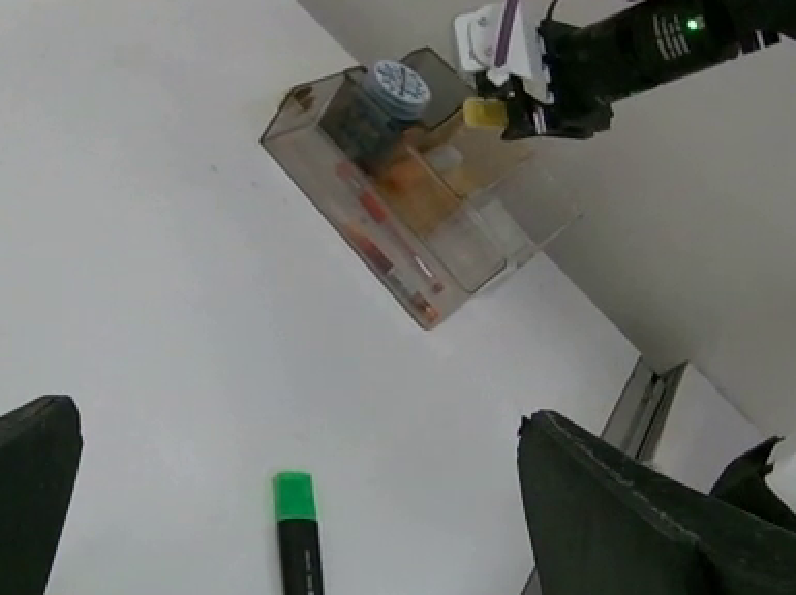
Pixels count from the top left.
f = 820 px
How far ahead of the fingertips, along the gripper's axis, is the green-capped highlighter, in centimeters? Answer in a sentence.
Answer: The approach-axis offset between the TCP and the green-capped highlighter is 12.6 centimetres.
